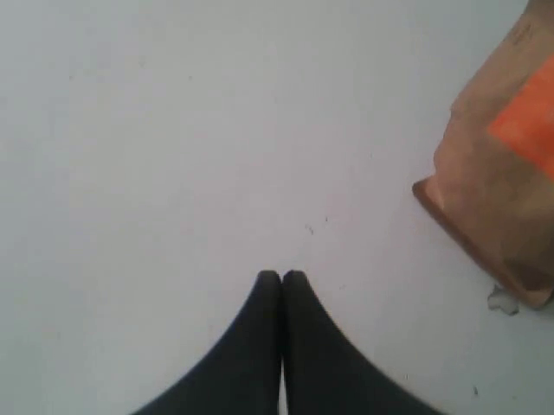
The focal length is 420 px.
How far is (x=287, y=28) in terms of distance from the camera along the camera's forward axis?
0.500 metres

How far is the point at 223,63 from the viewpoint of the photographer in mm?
452

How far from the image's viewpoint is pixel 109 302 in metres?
0.283

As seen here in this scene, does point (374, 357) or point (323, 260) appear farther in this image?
point (323, 260)

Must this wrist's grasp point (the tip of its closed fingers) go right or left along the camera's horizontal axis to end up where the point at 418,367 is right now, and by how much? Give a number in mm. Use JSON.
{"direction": "right", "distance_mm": 86}

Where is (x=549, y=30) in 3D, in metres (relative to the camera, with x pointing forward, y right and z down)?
(0.233, 0.148, -0.086)

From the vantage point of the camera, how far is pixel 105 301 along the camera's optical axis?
283mm

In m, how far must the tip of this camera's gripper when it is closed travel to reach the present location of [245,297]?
0.175

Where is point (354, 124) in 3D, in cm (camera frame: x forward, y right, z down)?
(40.0, 7.4, -5.9)

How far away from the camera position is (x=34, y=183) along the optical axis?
0.342 m

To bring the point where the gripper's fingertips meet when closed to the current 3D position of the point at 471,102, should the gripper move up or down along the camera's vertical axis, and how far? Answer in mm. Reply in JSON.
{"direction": "up", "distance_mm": 86}

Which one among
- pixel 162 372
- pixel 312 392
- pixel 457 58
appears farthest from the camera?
pixel 457 58

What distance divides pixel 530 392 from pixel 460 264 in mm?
88

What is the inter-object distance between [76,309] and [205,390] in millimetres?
250

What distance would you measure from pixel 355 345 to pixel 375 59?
31.5 centimetres

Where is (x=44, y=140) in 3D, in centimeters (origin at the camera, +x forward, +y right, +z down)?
(37.2, -20.0, -4.1)

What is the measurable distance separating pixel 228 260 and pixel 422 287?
0.452ft

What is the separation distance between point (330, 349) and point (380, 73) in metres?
0.415

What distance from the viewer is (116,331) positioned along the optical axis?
271mm

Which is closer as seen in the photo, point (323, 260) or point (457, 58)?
point (323, 260)

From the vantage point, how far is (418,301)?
0.957ft

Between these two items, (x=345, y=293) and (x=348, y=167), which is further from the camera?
(x=348, y=167)

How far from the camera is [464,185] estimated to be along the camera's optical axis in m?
0.287

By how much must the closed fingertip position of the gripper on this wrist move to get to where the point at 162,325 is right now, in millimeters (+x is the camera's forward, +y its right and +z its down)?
(155, -74, 56)

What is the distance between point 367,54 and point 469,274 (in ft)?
0.888

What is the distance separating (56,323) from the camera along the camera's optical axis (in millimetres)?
273

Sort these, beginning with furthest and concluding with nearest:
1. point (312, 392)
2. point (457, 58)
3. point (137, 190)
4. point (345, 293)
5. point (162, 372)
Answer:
point (457, 58) → point (137, 190) → point (345, 293) → point (162, 372) → point (312, 392)
